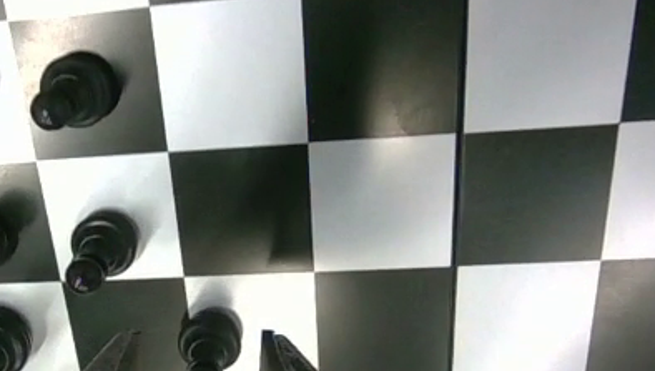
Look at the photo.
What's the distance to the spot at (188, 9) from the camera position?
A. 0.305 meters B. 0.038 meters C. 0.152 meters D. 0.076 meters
C
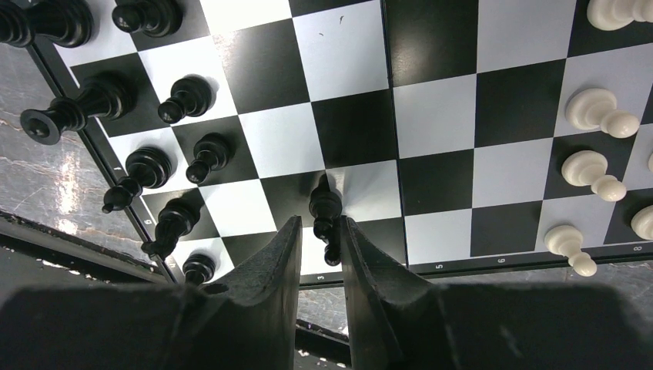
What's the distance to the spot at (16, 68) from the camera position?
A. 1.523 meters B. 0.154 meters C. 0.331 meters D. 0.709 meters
B
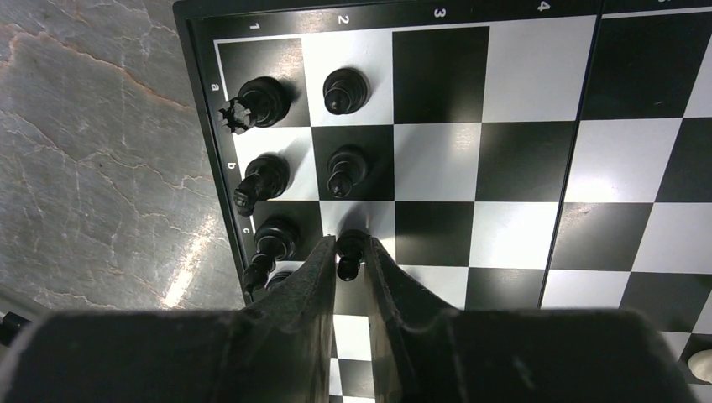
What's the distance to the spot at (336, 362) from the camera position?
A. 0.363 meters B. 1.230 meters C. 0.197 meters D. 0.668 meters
C
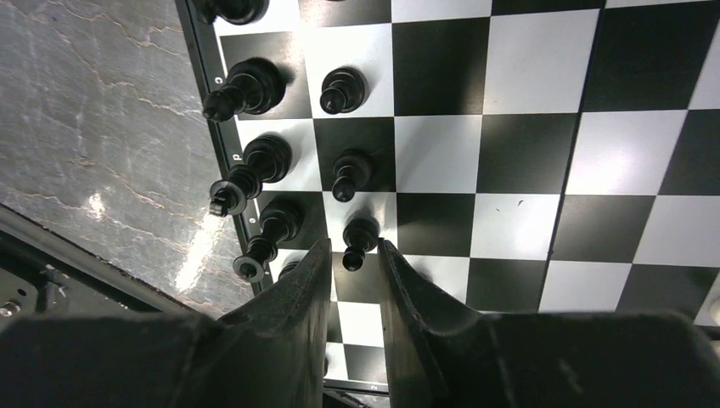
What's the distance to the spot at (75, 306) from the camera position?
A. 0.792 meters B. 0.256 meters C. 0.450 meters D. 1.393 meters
B
